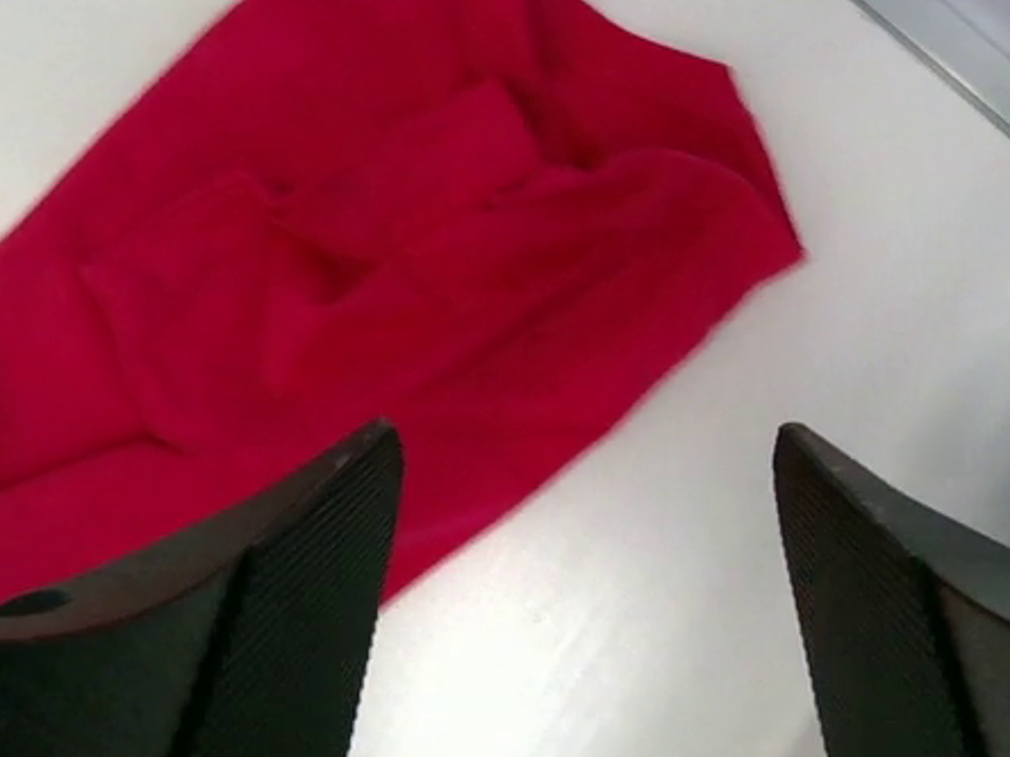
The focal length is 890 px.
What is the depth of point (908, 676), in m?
0.087
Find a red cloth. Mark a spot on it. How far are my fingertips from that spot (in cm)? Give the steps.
Where the fingertips would meet: pixel (582, 438), depth ≈ 14.9 cm
Red cloth: pixel (421, 196), depth ≈ 29.8 cm
Ahead = object depth - fingertip depth = 29.8 - 14.9 = 14.9 cm
Right of the fingertips ≈ -5.7 cm
Down from the fingertips ≈ -6.3 cm
Distance = √(ahead² + right² + down²) = √(14.9² + (-5.7)² + (-6.3)²) = 17.2 cm
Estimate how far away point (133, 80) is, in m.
0.301
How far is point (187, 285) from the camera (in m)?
0.294
